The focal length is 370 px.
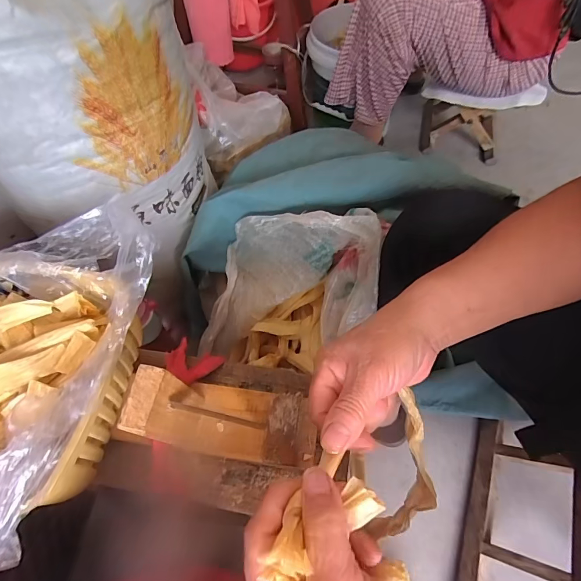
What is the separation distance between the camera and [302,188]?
531 mm

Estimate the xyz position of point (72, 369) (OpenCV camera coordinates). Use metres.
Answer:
(-0.166, 0.060, 0.285)

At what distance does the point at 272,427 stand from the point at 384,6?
70.5 cm

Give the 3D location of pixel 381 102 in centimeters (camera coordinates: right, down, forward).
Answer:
(19.8, -41.0, 80.3)

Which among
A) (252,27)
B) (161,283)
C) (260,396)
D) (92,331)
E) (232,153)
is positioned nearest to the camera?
(92,331)

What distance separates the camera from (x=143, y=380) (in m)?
0.250

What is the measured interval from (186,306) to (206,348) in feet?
0.699

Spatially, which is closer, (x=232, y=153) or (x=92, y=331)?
(x=92, y=331)

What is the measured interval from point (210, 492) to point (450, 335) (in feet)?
0.790

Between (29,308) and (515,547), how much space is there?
755mm

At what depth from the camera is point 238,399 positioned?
34.1 centimetres

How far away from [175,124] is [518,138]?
1117 mm

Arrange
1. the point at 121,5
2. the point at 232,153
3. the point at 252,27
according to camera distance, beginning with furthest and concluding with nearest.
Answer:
the point at 252,27
the point at 232,153
the point at 121,5

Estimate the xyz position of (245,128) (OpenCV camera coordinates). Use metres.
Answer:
(-0.090, -0.327, 0.746)

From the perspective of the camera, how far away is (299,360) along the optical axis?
1.691 ft

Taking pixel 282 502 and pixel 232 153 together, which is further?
pixel 232 153

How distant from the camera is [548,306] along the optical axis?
314 mm

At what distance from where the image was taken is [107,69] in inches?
15.51

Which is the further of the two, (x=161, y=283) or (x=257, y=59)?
(x=257, y=59)

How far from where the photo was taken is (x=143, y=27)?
406 millimetres

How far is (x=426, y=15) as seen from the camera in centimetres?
65.0

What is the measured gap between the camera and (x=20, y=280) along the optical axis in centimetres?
32.4

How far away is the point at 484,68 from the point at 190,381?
83.4 cm
